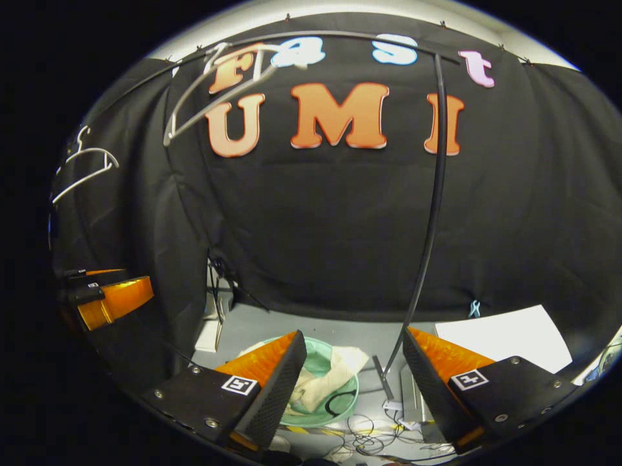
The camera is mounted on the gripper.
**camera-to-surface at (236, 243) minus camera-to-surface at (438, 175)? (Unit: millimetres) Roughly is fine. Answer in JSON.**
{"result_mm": 848}

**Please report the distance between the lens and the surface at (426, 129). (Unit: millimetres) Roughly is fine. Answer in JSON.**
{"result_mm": 631}

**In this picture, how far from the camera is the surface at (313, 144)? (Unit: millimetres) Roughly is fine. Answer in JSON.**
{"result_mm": 771}

